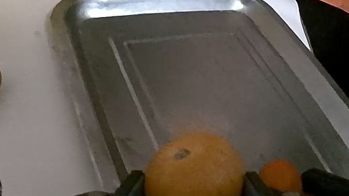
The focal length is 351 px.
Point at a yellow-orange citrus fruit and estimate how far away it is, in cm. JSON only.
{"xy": [194, 177], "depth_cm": 13.0}
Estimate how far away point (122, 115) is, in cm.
20.9
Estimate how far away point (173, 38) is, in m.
0.28
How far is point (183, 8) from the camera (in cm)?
30.5
